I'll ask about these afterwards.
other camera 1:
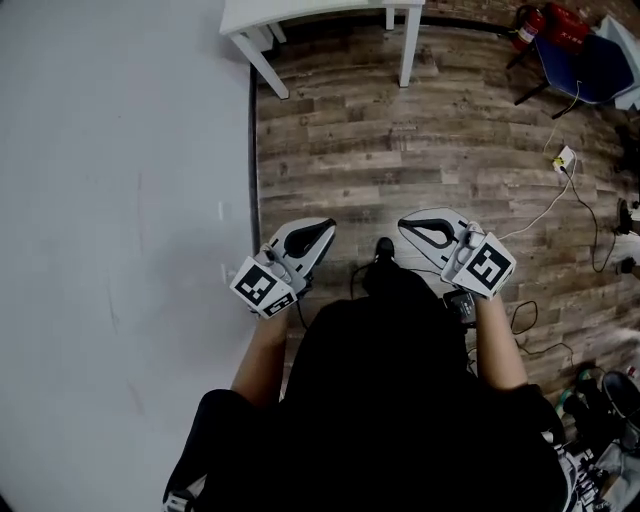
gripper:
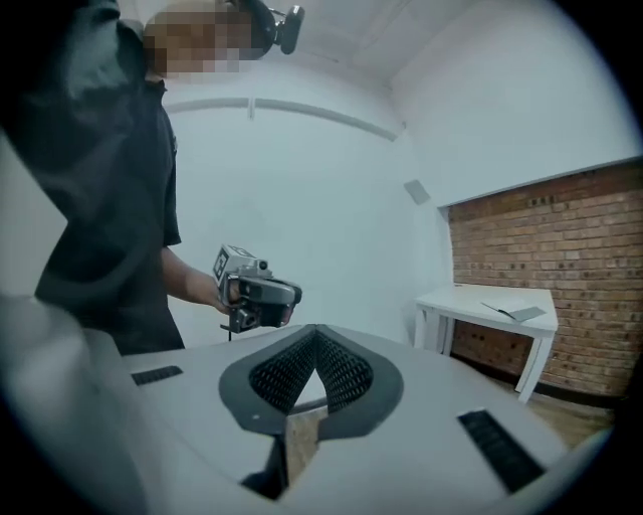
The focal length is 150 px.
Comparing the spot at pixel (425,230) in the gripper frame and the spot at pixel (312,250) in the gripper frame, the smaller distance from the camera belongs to the spot at pixel (312,250) in the gripper frame.
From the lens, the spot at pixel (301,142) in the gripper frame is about 35.7 inches away.
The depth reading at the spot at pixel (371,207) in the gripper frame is 40.6 inches.
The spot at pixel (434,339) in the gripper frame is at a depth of 39.8 inches.
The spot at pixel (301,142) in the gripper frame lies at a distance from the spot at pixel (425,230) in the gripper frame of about 46.8 inches.
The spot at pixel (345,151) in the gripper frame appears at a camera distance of 39.6 inches.
